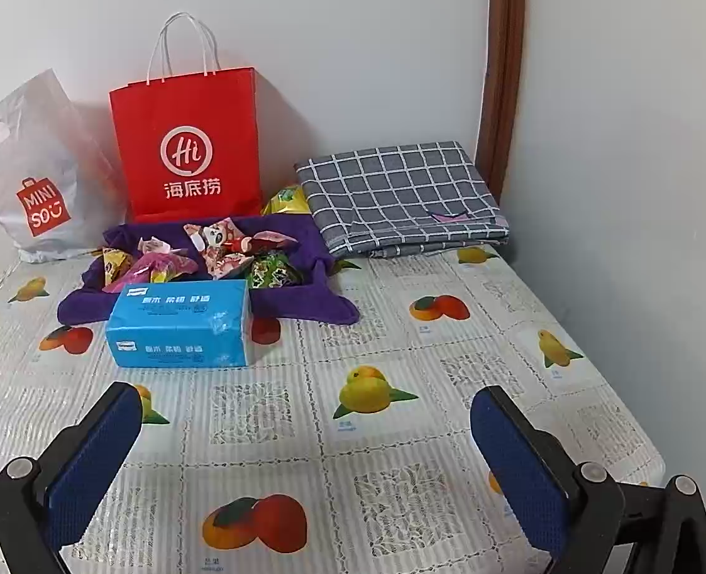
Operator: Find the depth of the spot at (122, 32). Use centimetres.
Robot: Close to 46.6 cm.
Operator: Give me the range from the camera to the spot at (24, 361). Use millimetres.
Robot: I'd say 353 mm.
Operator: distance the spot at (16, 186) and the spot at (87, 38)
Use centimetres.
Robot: Best guess: 28.7 cm.
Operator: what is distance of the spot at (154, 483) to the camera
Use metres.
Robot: 0.272 m, roughly.
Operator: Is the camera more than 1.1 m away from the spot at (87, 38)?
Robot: No.
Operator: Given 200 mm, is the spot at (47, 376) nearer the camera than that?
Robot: No.
